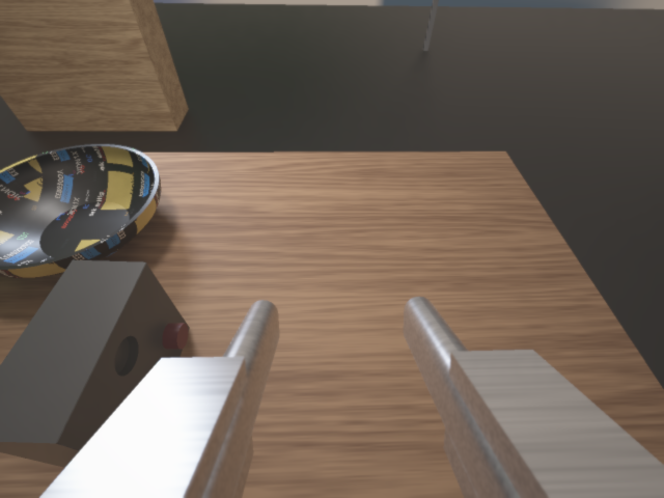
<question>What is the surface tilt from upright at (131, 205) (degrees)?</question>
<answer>65 deg</answer>
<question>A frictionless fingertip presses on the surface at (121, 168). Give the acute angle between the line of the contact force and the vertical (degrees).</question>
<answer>49 deg</answer>
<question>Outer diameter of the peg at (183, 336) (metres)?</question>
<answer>0.024 metres</answer>
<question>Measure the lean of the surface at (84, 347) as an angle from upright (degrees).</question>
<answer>90 deg</answer>
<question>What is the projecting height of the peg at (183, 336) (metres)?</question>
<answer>0.014 metres</answer>
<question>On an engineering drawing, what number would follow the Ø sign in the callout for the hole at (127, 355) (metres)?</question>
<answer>0.029 metres</answer>
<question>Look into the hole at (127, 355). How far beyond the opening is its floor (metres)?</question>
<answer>0.007 metres</answer>
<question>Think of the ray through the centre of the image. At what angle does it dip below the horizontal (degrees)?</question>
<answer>49 deg</answer>
